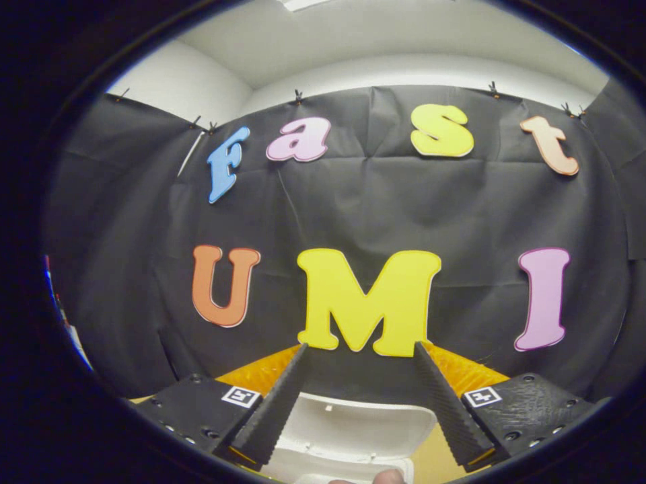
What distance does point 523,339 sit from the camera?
0.923 feet

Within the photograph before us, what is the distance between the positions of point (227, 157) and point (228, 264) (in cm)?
49.3

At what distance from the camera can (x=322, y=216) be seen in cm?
54.5

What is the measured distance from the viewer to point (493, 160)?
15.80 inches

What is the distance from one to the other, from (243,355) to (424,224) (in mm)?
676

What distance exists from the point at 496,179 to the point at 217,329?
3.191 ft

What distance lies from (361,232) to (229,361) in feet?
2.103

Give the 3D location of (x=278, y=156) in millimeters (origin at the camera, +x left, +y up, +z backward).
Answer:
(158, 314, -653)

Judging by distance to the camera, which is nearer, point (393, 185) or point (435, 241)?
point (435, 241)

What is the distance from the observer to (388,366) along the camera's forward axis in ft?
1.384

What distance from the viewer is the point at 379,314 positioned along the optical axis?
1.475 feet

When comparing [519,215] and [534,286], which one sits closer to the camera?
[534,286]

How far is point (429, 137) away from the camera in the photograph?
18.89 inches

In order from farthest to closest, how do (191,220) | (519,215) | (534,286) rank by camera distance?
(191,220) > (519,215) > (534,286)

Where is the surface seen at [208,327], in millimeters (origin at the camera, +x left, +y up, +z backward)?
(422, -326, -627)

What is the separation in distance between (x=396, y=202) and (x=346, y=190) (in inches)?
5.22

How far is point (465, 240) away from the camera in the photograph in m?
0.406

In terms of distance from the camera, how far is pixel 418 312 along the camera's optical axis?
1.366 feet

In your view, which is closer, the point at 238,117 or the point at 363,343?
the point at 363,343

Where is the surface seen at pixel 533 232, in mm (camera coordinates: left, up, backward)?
(-489, 33, -327)

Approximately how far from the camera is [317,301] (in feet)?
1.675

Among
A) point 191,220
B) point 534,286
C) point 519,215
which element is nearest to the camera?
point 534,286

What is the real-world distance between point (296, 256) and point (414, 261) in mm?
290
